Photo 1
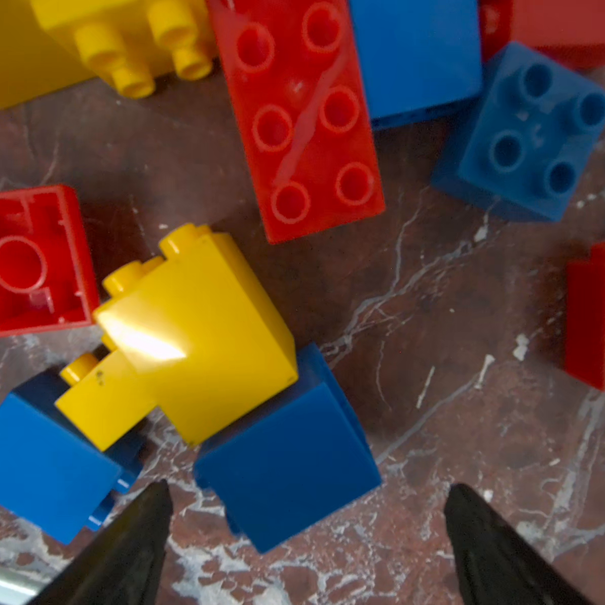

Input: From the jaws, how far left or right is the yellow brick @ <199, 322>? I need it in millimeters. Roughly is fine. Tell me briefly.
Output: I'd say 23 millimeters left.
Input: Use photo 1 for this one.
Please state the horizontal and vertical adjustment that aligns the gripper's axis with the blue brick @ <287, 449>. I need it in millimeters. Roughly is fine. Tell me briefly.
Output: Go 3 millimeters left and 17 millimeters up.
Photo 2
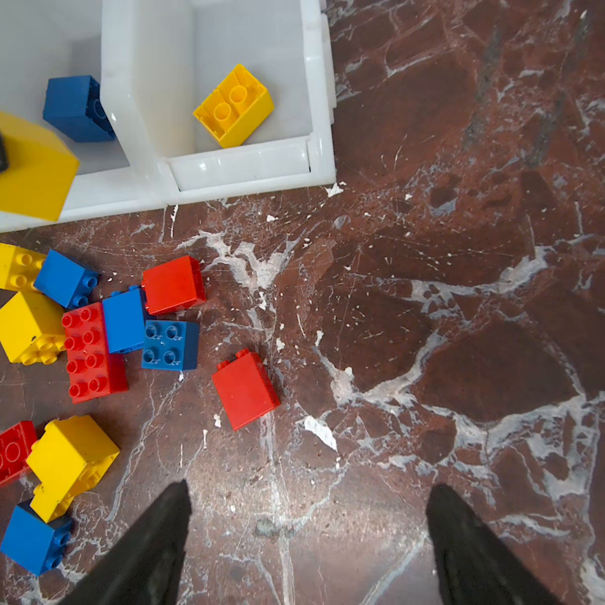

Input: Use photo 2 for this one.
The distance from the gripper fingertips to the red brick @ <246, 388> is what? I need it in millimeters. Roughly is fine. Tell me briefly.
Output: Roughly 138 millimeters.
